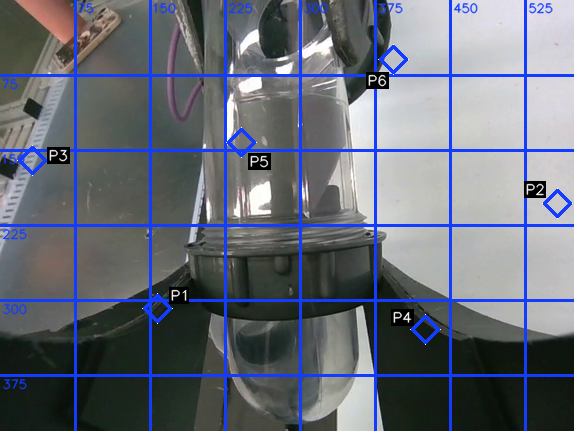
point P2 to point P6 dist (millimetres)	228
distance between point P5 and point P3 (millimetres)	635
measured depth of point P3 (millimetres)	580
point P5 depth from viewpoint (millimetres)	107
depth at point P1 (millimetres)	86
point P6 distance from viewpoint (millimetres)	397
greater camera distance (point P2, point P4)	point P2
